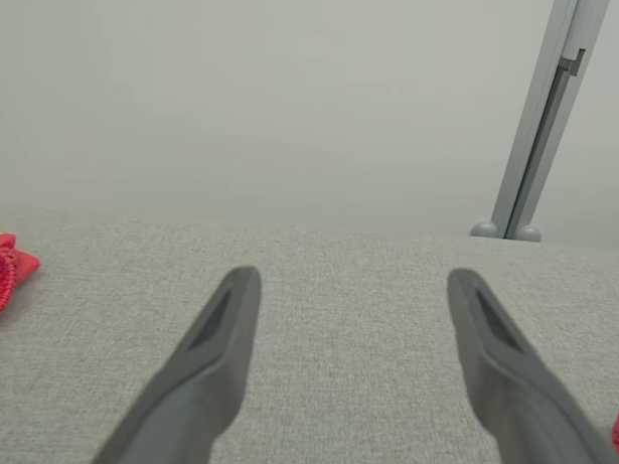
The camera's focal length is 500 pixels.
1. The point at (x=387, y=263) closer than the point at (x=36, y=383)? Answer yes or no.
no
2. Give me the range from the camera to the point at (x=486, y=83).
628 mm
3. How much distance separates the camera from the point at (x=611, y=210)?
697 mm
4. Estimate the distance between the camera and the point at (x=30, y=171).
742 mm
